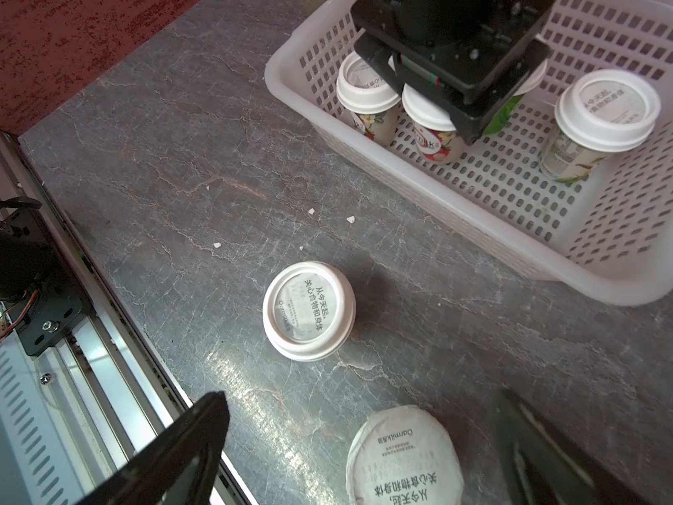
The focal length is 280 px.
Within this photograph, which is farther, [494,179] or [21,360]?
[21,360]

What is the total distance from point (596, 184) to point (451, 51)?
0.236 meters

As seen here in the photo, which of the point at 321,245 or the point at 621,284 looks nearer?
the point at 621,284

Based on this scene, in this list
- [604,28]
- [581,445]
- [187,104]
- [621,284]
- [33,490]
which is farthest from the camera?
[187,104]

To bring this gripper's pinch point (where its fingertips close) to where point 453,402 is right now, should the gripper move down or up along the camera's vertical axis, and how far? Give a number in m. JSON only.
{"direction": "down", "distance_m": 0.072}

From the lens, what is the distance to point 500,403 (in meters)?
0.086

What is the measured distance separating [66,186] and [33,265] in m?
0.124

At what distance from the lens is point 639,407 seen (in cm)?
21.4

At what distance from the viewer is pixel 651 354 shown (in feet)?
0.732

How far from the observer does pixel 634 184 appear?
226 millimetres

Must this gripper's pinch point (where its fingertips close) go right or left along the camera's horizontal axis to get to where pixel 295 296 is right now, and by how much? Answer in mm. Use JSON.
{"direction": "left", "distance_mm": 39}

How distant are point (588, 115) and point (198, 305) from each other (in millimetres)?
398

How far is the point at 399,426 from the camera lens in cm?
18.6

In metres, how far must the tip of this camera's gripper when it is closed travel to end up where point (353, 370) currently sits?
0.179

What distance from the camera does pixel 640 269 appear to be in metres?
0.161

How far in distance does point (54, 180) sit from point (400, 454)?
0.547 meters

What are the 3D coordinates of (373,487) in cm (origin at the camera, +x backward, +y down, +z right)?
(-17.9, 13.8, 2.4)

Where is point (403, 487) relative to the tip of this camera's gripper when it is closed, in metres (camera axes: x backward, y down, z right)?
(-0.081, 0.088, 0.035)

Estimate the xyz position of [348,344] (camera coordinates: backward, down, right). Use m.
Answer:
(-0.275, 0.083, 0.013)

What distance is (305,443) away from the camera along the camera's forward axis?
25.3cm

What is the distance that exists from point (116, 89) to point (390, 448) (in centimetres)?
60.9

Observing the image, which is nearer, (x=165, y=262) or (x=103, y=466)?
(x=103, y=466)

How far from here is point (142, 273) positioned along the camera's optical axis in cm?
34.6

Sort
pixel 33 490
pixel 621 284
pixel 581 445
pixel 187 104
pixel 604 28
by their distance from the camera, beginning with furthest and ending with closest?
pixel 187 104 > pixel 33 490 > pixel 604 28 > pixel 581 445 > pixel 621 284

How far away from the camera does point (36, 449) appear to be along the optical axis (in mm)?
294

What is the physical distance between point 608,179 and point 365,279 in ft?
0.855

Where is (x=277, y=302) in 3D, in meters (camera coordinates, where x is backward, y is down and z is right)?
(-0.224, 0.036, -0.045)
